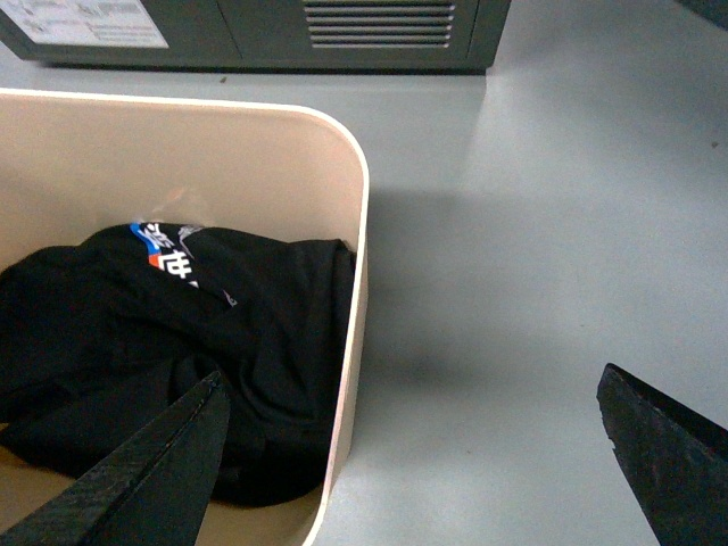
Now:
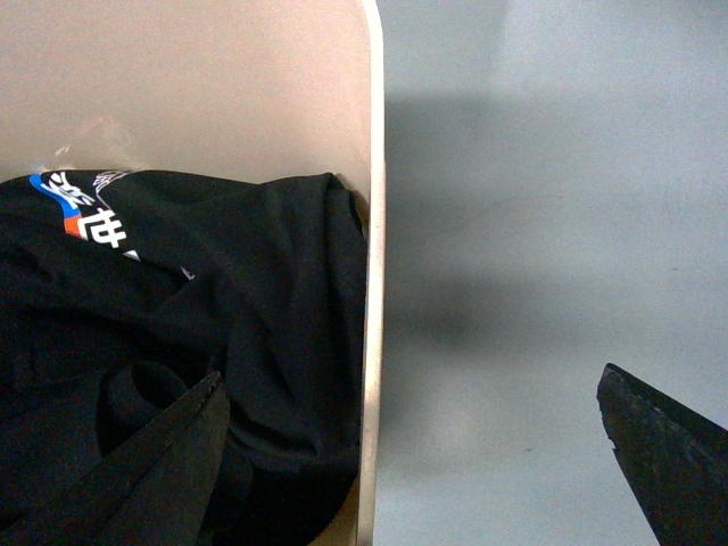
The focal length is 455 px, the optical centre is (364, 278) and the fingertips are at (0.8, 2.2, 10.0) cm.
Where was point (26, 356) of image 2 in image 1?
[122, 344]
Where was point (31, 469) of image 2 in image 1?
[120, 419]
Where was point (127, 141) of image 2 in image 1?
[204, 207]
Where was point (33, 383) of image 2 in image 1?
[125, 362]
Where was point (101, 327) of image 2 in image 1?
[169, 331]
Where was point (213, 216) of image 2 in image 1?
[256, 262]
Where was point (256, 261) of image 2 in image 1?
[283, 293]
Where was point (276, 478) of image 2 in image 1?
[281, 449]
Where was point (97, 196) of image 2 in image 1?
[180, 241]
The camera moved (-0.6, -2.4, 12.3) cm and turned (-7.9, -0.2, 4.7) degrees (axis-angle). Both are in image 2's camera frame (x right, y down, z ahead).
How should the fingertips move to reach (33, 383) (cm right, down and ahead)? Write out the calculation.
In image 1: (125, 362)
Lens distortion: small
Without the rotation = (125, 362) rotated by (7.9, 0.2, -4.7) degrees = (136, 317)
Parallax in x = 136 - 33 = 103 px
Pixels from centre = 136 - 364 = -228 px
Depth = (focal length · move right - pixels from centre · move ahead) / parallax = (455 · (-0.6) - (-228) · 12.3) / 103 = (-273 - (-2804.4)) / 103 = 2531.4 / 103 = 24.6 cm
Right of the camera ≈ -18.2 cm
Down from the camera ≈ 5.8 cm
Offset = (right, down, depth) - fingertips = (-18.2, 5.8, 24.6) - (0.8, 2.2, 10.0) = (-19.0, 3.6, 14.6) cm
Would closing now pinch that exact spot? no
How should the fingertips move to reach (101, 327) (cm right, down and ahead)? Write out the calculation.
In image 1: (169, 331)
Lens distortion: small
Without the rotation = (169, 331) rotated by (7.9, 0.2, -4.7) degrees = (175, 284)
Parallax in x = 175 - 101 = 74 px
Pixels from centre = 175 - 364 = -189 px
Depth = (focal length · move right - pixels from centre · move ahead) / parallax = (455 · (-0.6) - (-189) · 12.3) / 74 = (-273 - (-2324.7)) / 74 = 2051.7 / 74 = 27.7 cm
Right of the camera ≈ -16.2 cm
Down from the camera ≈ 3.0 cm
Offset = (right, down, depth) - fingertips = (-16.2, 3.0, 27.7) - (0.8, 2.2, 10.0) = (-17.0, 0.8, 17.7) cm
Would closing now pinch that exact spot? no
